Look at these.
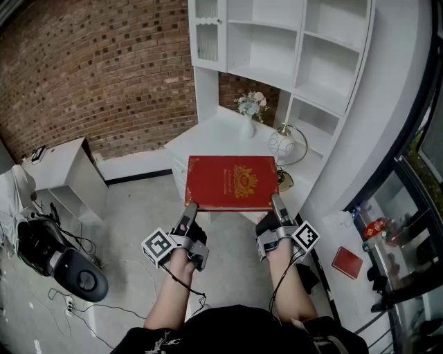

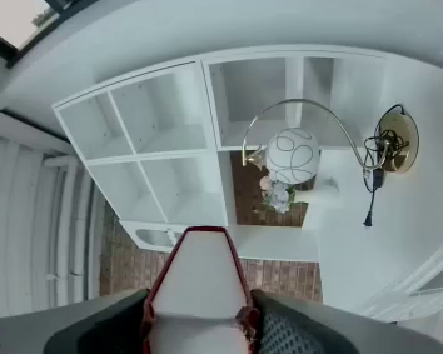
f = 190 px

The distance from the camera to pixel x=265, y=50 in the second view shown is 0.474 metres.
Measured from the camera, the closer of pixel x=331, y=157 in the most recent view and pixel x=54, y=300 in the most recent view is pixel x=331, y=157 in the most recent view.
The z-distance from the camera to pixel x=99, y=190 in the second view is 1.588 metres.
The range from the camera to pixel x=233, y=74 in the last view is 0.751 metres.
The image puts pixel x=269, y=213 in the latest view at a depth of 1.338 metres.
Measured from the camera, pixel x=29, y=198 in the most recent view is 1.171 metres away.
